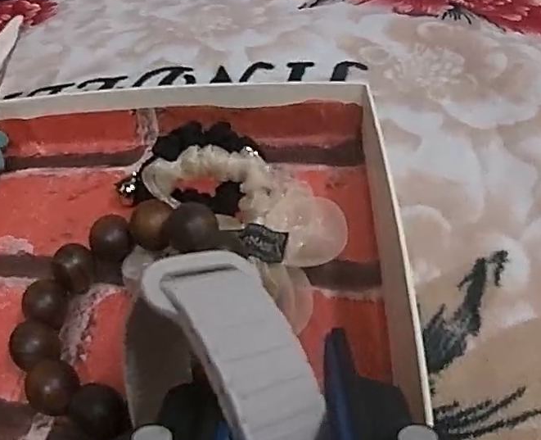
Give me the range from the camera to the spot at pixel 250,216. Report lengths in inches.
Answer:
7.5 in or so.
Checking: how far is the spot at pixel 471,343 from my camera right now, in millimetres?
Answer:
The camera is 171 mm from the spot at pixel 471,343.
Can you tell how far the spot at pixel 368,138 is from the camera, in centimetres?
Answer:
Looks like 23.6 cm.
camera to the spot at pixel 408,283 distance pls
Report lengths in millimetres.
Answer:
I'd say 150 mm.
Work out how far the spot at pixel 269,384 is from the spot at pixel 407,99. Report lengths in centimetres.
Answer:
Approximately 24.7 cm.
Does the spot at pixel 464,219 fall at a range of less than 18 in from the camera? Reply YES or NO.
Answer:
YES
